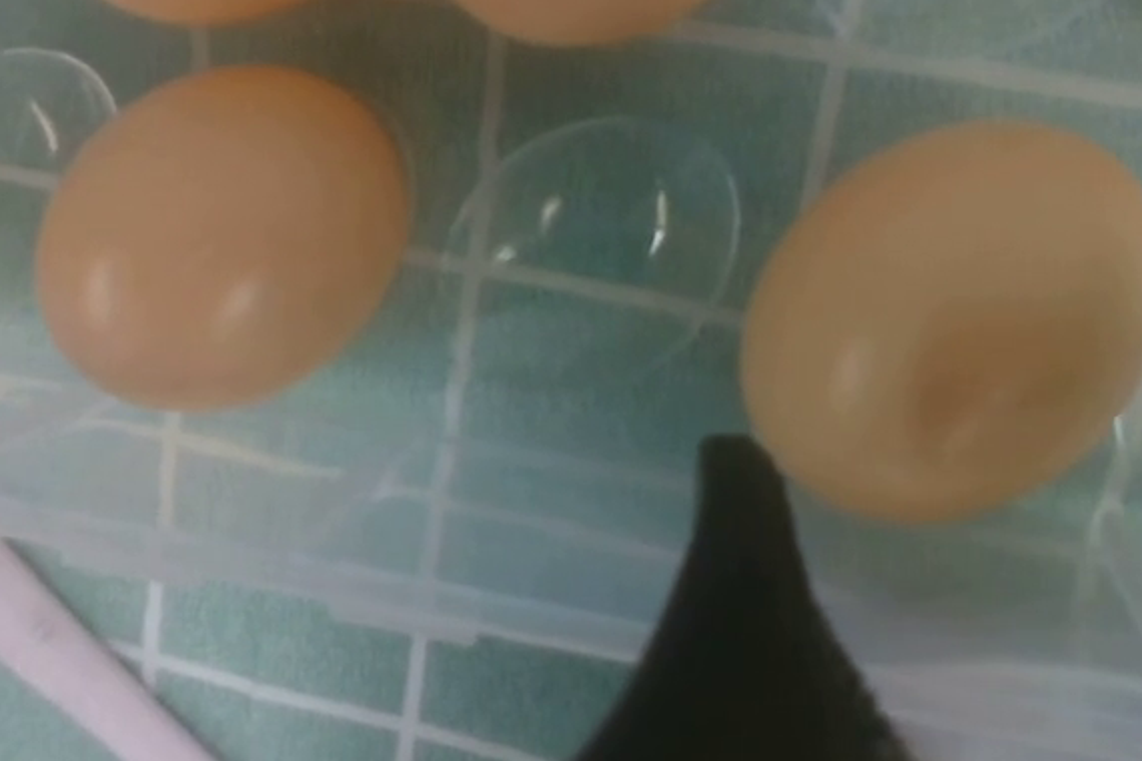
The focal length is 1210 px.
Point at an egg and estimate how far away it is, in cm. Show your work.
Location: (956, 319)
Opposite edges: (798, 480), (1118, 160)
Apparent size = √((1118 − 798)² + (480 − 160)²) = 453 px
True size ≈ 5.0 cm
Distance = focal length × true size / apparent size = 1210 × 5.0 / 453 = 13.4 cm
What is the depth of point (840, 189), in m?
0.141
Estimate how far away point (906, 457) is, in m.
0.133
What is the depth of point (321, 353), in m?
0.160
